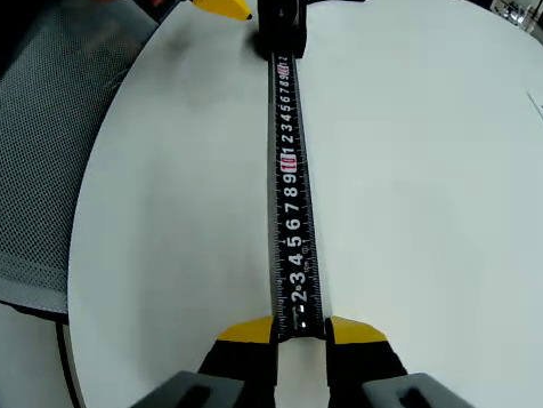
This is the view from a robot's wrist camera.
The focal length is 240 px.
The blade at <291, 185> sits 13.8 cm from the camera.
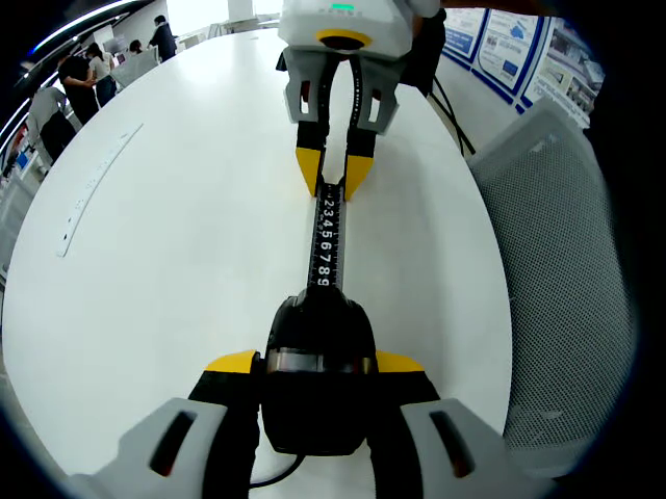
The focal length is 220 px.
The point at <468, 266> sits 18.0 cm from the camera.
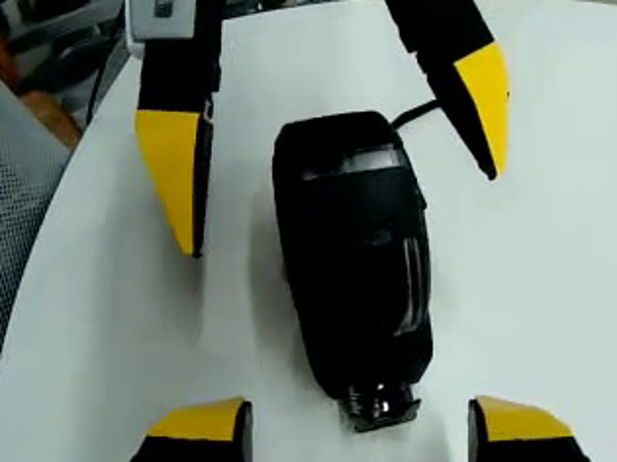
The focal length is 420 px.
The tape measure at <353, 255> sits 11.1 cm from the camera.
